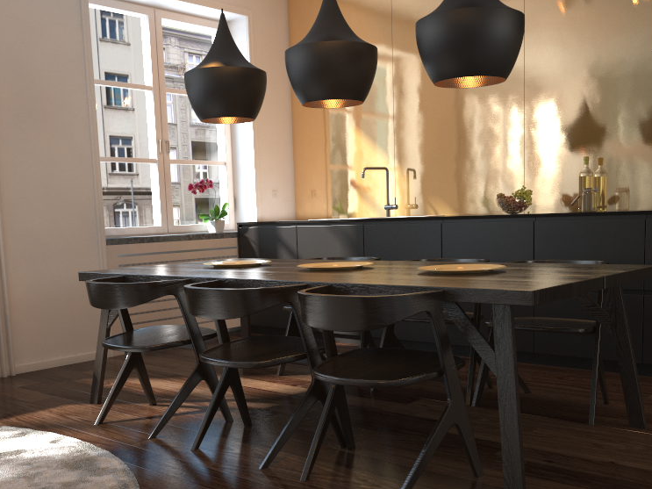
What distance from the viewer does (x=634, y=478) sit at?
258 centimetres

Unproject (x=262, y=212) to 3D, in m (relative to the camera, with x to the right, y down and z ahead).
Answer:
(-0.52, -0.26, 6.44)

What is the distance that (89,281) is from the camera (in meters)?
3.41

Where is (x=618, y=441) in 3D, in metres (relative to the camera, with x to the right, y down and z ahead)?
(1.15, 0.77, 3.01)

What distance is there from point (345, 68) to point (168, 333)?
4.68ft

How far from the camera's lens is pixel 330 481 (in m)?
2.64

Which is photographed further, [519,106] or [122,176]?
[122,176]

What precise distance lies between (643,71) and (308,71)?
2.45 meters

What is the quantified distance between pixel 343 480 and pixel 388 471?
185 mm

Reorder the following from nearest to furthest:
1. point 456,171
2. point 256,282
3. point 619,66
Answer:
point 256,282 → point 619,66 → point 456,171

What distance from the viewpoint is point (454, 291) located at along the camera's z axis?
2.49 m

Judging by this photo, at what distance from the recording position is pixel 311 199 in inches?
260

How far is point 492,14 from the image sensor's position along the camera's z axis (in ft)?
9.44

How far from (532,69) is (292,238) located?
6.62 ft

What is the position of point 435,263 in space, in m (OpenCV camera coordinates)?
(0.51, 0.09, 3.66)

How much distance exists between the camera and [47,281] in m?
4.98

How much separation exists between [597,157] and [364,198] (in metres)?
1.88

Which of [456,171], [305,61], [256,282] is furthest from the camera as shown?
[456,171]

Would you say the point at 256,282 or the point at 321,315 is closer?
the point at 321,315

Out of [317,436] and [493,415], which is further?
[493,415]

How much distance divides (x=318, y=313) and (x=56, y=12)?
11.5 ft

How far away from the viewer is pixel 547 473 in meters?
2.65

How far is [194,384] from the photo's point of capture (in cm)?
338
